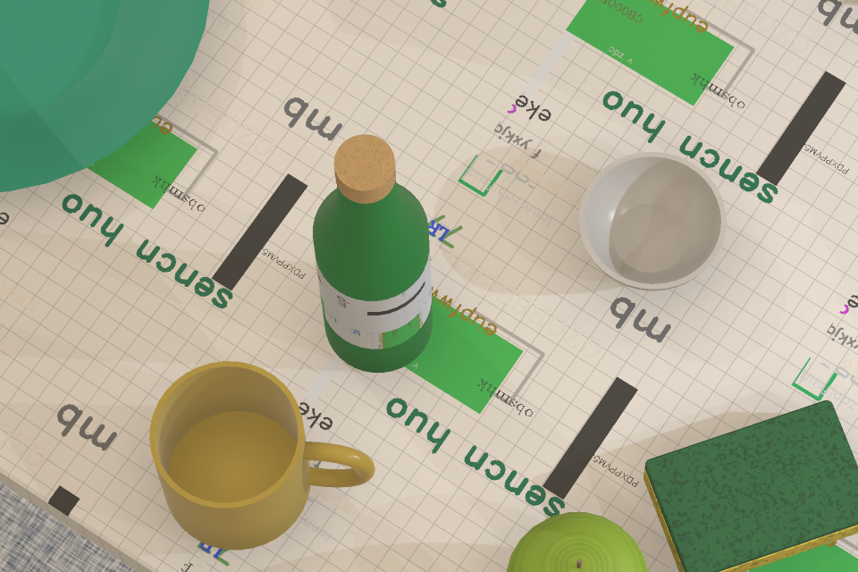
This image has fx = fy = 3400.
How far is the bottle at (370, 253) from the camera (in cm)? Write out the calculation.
Physical span ≈ 5.8 cm
Edge pixels: (315, 256), (429, 250)
Span in pixels = sqrt((429 - 315)^2 + (256 - 250)^2) = 114 px
Depth = focal length * physical span / span in pixels = 3400 * 5.8 / 114 = 173.0 cm
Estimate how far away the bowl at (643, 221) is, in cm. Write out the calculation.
Physical span ≈ 8.0 cm
Edge pixels: (579, 221), (726, 221)
Span in pixels = 726 - 579 = 147 px
Depth = focal length * physical span / span in pixels = 3400 * 8.0 / 147 = 185.0 cm
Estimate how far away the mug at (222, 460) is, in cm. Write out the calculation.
Physical span ≈ 8.3 cm
Edge pixels: (165, 496), (299, 413)
Span in pixels = sqrt((299 - 165)^2 + (496 - 413)^2) = 158 px
Depth = focal length * physical span / span in pixels = 3400 * 8.3 / 158 = 178.6 cm
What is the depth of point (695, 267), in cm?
187.3
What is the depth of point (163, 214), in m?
1.91
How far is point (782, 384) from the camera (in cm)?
186.7
